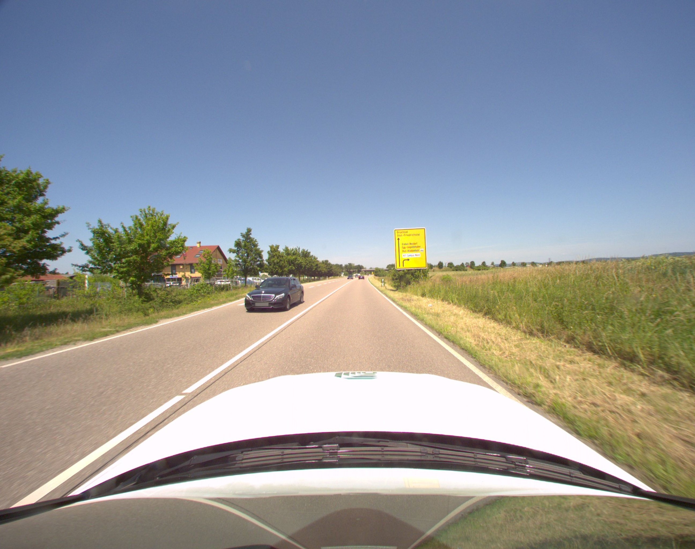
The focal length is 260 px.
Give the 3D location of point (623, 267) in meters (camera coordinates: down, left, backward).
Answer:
(-0.17, -8.87, -8.52)

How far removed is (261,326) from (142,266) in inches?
506

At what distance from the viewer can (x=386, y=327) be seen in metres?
7.40

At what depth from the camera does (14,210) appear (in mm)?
11057

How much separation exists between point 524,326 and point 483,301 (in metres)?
2.53

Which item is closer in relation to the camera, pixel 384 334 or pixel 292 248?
pixel 384 334

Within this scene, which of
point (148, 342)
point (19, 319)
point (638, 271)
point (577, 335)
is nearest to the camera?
point (577, 335)

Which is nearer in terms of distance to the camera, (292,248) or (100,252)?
(100,252)

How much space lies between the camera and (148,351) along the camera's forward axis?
17.5 ft

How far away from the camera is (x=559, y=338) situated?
5466 mm

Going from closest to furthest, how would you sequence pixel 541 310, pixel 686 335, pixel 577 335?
pixel 686 335 < pixel 577 335 < pixel 541 310

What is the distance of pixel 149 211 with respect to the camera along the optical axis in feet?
57.6

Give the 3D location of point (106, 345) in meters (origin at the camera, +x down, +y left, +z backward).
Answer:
(1.61, 5.50, -5.82)

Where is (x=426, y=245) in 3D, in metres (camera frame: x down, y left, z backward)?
(-2.34, -6.38, -22.30)

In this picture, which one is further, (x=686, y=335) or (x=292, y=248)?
(x=292, y=248)

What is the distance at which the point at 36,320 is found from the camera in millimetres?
14391

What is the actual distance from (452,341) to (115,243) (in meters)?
18.5

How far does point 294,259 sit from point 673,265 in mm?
52458

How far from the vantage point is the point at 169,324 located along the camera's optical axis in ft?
27.4

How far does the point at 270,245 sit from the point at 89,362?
43180mm

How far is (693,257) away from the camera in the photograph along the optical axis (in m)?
7.70

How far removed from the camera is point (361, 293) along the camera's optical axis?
20.7 meters

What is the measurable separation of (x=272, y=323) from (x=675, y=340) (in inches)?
345
